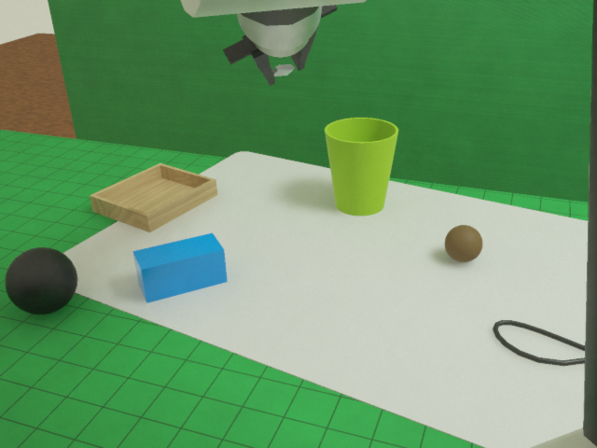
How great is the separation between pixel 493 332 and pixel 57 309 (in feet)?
1.33

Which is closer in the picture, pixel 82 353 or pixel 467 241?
pixel 82 353

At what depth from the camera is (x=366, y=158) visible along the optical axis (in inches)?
28.46

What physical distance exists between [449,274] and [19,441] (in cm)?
42.0

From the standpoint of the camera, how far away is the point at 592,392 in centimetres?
27.2

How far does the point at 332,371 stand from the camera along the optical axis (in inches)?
20.79

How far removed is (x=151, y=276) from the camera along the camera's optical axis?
0.61 m

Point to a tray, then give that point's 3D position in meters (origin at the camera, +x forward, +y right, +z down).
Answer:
[154, 195], at (0.831, -0.189, -0.037)

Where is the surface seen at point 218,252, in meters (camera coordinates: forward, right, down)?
(0.631, -0.080, 0.028)

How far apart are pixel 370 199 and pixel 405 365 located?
0.27 m

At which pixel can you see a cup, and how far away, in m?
[360, 162], 0.727 m

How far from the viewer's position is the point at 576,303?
1.969 ft

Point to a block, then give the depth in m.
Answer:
(180,267), 0.620 m

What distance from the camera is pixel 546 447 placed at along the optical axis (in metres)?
0.28

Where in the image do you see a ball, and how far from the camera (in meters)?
(464, 244), 0.647 meters

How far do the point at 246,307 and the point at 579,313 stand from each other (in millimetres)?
316

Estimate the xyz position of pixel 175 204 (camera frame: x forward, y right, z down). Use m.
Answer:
(0.773, -0.150, -0.023)

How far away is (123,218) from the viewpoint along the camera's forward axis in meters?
0.77

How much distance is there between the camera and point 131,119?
1376 millimetres
